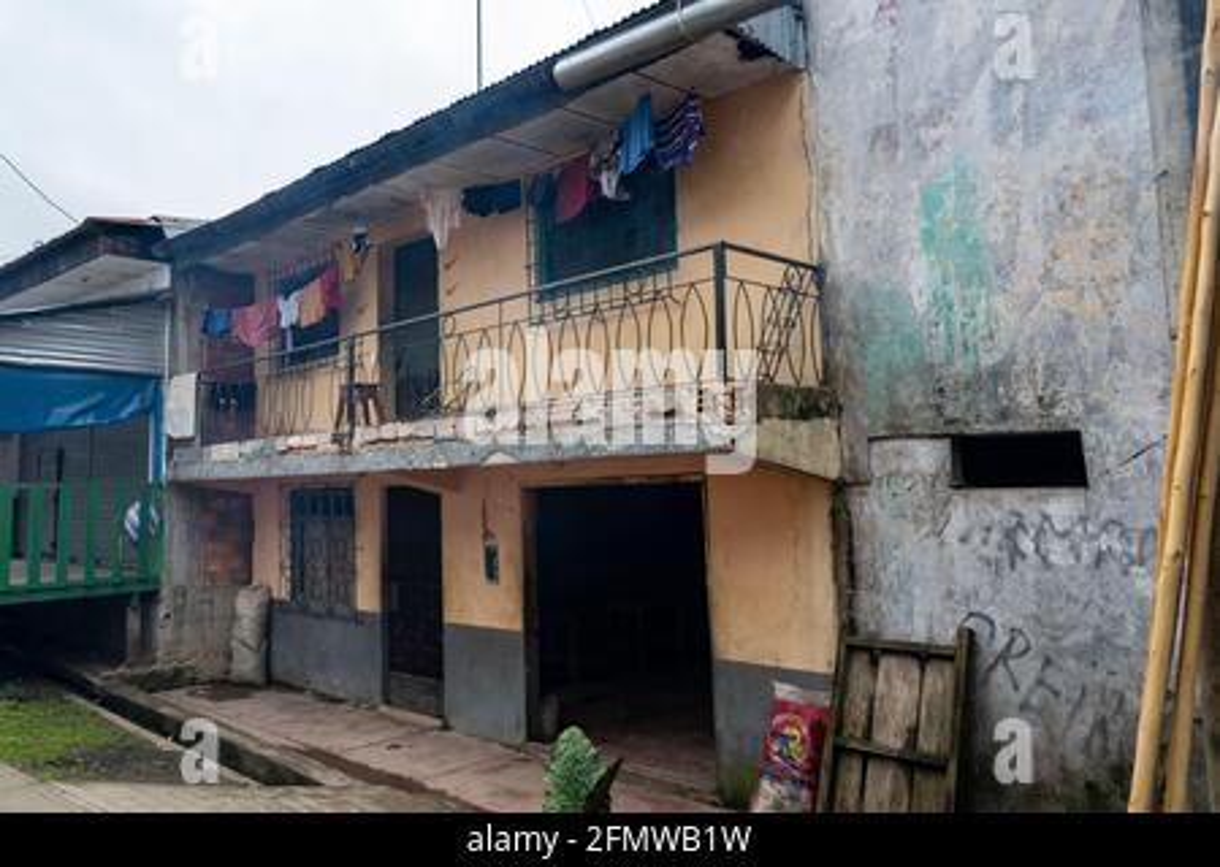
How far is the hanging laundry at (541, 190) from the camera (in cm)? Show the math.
Edge pixels: (542, 172), (541, 209)
Actual size ~ 36.1 cm
Size in the image = sqrt((542 - 541)**2 + (209 - 172)**2) = 37 px
Focal length ~ 880 px
Depth = focal length * actual size / size in the image = 880 * 36.1 / 37 = 858.6 cm
